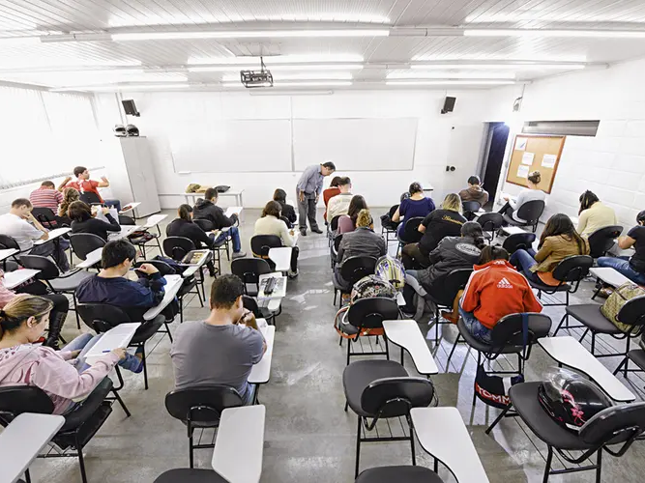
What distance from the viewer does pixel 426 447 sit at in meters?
1.58

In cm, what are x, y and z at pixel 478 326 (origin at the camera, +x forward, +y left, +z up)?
(257, -131, -71)

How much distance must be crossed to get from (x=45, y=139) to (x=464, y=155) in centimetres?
1040

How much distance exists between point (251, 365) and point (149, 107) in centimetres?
853

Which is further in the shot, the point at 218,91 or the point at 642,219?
the point at 218,91

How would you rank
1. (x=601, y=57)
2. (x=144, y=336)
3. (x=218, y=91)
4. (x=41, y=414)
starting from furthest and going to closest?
(x=218, y=91)
(x=601, y=57)
(x=144, y=336)
(x=41, y=414)

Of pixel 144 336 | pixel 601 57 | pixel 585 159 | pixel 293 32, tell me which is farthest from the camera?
pixel 585 159

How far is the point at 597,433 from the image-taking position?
1.58 metres

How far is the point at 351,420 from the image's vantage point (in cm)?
250

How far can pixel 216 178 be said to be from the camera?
845 centimetres

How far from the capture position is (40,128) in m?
6.73

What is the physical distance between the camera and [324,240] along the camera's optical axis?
6302 mm

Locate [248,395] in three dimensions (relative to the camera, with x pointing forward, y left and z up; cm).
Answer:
(204, 50, -104)

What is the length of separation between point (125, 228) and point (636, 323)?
631 cm

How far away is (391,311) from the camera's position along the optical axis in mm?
2538

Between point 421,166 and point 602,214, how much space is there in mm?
4731

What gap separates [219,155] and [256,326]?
7.17 meters

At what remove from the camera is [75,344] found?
2346 millimetres

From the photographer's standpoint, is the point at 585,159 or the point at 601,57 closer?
the point at 601,57

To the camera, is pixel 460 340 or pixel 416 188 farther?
pixel 416 188

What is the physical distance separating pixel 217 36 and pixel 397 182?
6330mm

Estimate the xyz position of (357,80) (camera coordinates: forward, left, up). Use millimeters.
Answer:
(6622, -751, 3504)

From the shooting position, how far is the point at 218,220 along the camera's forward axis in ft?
15.8
